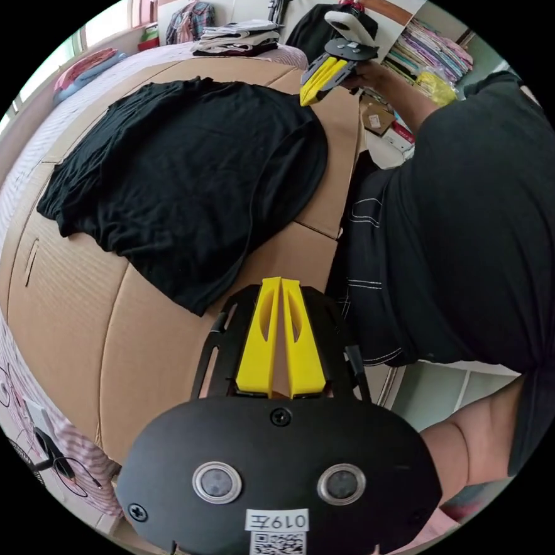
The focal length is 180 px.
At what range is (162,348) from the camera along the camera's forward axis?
18.5cm

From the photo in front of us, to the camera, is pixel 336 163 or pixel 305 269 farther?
pixel 336 163

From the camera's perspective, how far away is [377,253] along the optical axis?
0.778 ft

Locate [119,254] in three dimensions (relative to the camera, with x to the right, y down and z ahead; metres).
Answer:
(-0.212, -0.032, 0.179)

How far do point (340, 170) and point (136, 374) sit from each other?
0.471 metres

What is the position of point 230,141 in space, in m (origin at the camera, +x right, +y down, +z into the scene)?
(-0.079, -0.235, 0.247)

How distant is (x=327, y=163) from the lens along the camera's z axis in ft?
0.932

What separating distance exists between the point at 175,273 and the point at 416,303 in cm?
30.7

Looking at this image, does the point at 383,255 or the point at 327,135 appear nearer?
the point at 383,255

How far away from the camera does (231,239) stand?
0.217 metres

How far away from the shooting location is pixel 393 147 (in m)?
1.451

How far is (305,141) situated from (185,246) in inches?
11.11

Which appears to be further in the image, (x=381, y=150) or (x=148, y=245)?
(x=381, y=150)

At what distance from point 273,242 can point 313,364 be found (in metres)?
0.192

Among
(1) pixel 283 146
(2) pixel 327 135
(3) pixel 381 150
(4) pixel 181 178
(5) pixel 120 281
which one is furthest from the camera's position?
(3) pixel 381 150

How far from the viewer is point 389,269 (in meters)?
0.219

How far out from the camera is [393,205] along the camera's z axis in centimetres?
20.9

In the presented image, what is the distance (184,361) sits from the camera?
7.42 inches

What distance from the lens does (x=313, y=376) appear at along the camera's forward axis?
0.212ft

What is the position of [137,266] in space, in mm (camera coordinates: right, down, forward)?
(-181, -15, 185)

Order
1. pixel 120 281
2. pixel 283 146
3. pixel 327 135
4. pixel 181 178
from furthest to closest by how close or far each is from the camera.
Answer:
pixel 327 135 > pixel 283 146 > pixel 181 178 > pixel 120 281

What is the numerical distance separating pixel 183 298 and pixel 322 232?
21.4 cm

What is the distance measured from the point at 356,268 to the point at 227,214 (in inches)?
8.12
